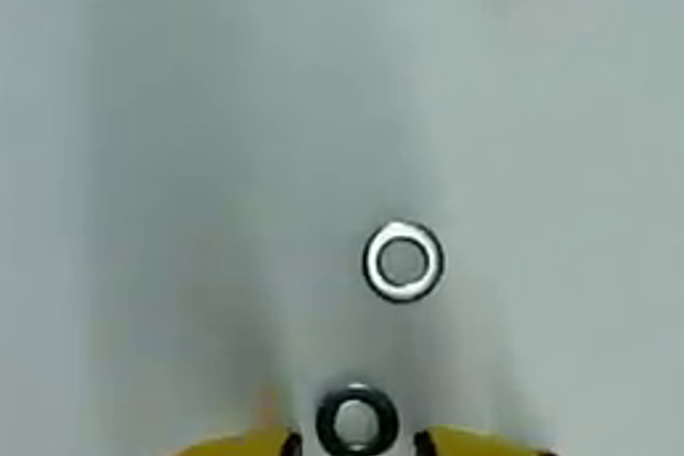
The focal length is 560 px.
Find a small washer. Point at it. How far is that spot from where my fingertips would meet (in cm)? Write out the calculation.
Where the fingertips would meet: pixel (382, 414), depth ≈ 12.8 cm
Small washer: pixel (399, 231), depth ≈ 13.5 cm
Ahead = object depth - fingertip depth = 13.5 - 12.8 = 0.7 cm
Right of the fingertips ≈ 0.4 cm
Down from the fingertips ≈ -4.4 cm
Straight-line distance = sqrt(ahead^2 + right^2 + down^2) = sqrt(0.7^2 + 0.4^2 + (-4.4)^2) = 4.5 cm
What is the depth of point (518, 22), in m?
0.149
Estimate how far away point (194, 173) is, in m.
0.141
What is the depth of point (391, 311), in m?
0.131
